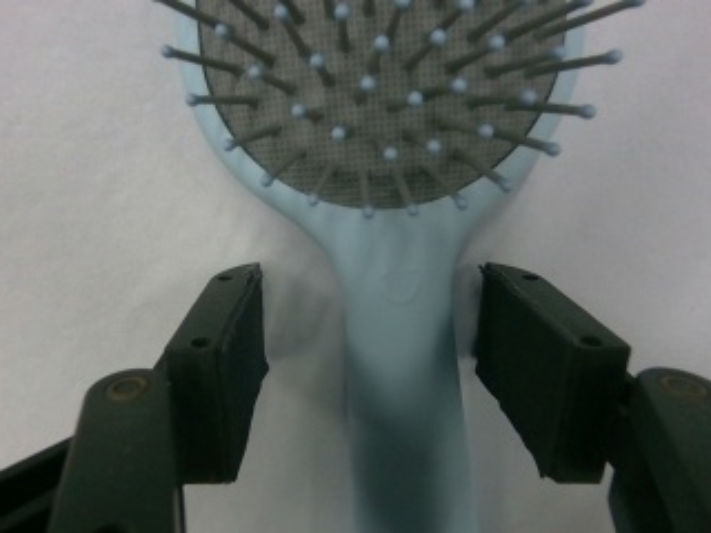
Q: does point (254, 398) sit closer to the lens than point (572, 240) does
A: yes
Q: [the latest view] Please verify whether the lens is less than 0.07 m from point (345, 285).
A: no
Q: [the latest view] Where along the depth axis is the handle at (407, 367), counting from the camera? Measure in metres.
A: It's 0.087 m away.
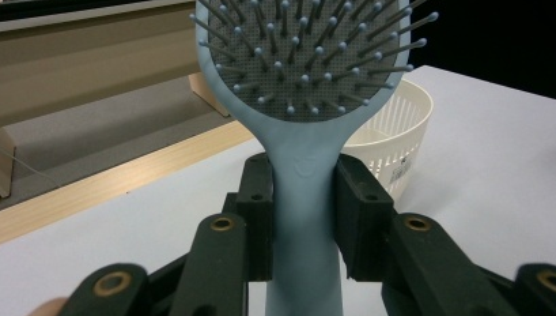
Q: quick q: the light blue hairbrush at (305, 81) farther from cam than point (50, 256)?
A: no
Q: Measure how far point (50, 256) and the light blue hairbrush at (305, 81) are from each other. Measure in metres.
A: Close to 0.322 m.
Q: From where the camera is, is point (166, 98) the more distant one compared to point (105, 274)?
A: yes
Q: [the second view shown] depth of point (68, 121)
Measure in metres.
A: Somewhere near 1.940 m.
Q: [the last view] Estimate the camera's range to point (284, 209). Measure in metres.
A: Looks like 0.094 m.
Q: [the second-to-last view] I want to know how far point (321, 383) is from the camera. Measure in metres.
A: It's about 0.118 m away.
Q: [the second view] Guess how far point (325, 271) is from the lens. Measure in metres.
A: Close to 0.095 m.
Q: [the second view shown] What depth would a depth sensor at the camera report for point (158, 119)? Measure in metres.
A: I'd estimate 1.909 m.
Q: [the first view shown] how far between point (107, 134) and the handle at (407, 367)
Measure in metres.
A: approx 0.084 m
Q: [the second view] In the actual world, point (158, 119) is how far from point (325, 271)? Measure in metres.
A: Close to 2.000 m.
